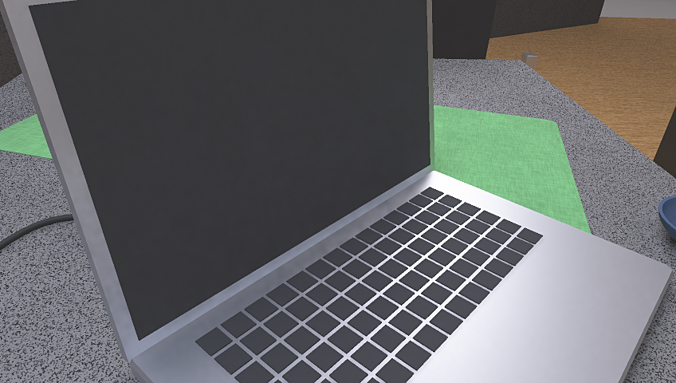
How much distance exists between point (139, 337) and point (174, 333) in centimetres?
2.4

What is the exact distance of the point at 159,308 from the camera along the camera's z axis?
29.7 cm

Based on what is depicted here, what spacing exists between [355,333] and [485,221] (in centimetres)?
17.5

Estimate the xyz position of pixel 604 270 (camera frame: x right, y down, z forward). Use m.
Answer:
(0.203, 0.060, 0.378)

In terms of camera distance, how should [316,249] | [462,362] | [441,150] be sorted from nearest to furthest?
[462,362] < [316,249] < [441,150]

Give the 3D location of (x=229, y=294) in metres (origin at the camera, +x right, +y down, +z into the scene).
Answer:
(-0.073, 0.070, 0.337)

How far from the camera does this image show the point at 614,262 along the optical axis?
1.269 ft

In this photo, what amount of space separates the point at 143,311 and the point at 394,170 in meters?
0.25

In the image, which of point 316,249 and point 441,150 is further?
point 441,150

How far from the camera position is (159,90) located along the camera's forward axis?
0.881ft

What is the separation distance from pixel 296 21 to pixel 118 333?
0.22 meters

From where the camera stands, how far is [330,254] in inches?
14.97

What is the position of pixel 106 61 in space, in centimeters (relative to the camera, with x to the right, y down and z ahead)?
(-11.4, -6.4, 24.5)

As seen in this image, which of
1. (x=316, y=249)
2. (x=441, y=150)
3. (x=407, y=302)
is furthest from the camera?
(x=441, y=150)

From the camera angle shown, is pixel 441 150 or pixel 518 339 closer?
pixel 518 339

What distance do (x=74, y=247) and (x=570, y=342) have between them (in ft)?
1.21

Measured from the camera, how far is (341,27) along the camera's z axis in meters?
0.36

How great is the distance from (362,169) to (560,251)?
0.17 metres

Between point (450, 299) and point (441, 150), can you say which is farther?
point (441, 150)

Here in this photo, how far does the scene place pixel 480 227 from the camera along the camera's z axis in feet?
1.37

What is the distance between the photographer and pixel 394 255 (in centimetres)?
38.2

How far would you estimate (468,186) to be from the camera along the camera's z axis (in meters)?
0.48

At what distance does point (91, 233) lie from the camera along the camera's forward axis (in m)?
0.26
